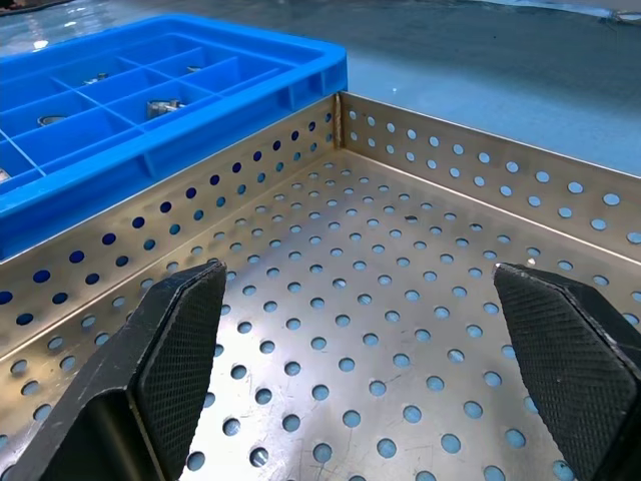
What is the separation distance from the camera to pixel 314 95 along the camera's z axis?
24.5cm

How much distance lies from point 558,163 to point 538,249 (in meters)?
0.041

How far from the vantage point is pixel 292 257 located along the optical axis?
0.203m

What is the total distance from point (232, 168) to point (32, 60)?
22.7 centimetres

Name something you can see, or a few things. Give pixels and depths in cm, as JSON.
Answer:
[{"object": "perforated floor", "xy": [381, 332], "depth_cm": 16.4}]

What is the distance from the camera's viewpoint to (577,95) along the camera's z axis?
29.9 centimetres

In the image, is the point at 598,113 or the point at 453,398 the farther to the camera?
the point at 598,113

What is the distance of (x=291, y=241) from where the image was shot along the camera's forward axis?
0.690 feet

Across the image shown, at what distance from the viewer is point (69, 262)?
6.86 inches

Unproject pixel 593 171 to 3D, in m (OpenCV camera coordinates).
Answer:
(0.125, -0.031, 0.175)

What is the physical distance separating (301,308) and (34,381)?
114 mm

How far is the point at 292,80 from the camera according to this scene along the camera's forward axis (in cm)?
22.6

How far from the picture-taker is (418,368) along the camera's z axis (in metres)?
0.151

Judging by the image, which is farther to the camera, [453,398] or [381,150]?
[381,150]

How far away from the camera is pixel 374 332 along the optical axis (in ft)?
0.539

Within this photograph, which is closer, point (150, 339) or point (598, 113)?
point (150, 339)

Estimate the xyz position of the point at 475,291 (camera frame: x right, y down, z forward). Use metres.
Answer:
(0.072, 0.022, 0.176)

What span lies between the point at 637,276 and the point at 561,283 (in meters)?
0.133
